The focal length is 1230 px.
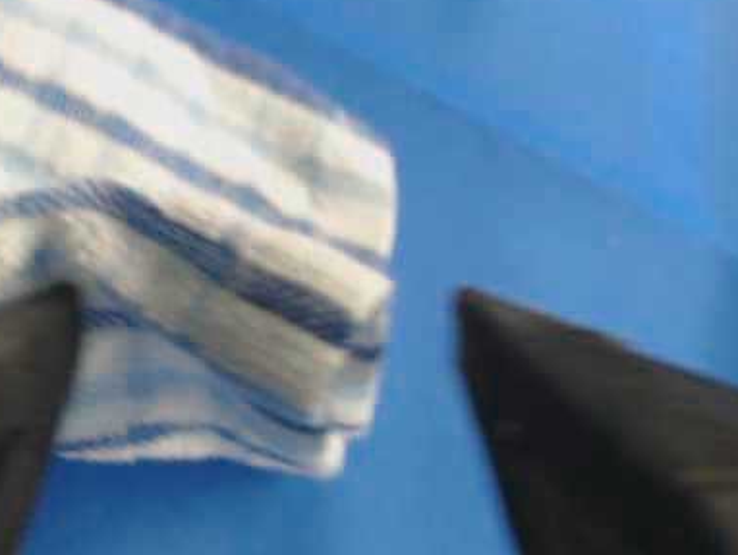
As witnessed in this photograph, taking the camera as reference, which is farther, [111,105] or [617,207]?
[617,207]

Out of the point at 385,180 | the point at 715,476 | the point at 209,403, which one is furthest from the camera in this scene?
the point at 385,180

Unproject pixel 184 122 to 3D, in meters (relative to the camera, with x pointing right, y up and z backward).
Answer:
(-0.033, 0.028, -0.221)

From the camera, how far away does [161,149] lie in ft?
0.707

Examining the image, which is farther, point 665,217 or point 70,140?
point 665,217

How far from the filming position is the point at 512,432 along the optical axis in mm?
147

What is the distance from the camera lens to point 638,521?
10.7 cm

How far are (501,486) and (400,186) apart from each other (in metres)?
0.115

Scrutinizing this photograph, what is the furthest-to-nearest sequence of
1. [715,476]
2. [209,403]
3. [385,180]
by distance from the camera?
[385,180], [209,403], [715,476]

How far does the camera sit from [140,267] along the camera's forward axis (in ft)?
0.520

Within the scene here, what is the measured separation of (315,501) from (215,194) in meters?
0.058

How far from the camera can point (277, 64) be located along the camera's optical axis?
0.787 ft

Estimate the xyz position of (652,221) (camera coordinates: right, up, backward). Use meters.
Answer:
(0.066, 0.013, -0.295)

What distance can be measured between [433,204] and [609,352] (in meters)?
0.131

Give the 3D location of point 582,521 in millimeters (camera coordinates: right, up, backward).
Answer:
(23, -26, -135)

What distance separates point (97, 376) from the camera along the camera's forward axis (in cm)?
17.4

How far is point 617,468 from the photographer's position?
0.364 ft

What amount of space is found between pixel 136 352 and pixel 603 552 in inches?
2.79

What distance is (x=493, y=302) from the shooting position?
0.512ft

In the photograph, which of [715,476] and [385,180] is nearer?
[715,476]

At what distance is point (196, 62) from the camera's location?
22.9 cm

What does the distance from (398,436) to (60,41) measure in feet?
0.315

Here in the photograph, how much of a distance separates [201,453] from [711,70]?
195 mm
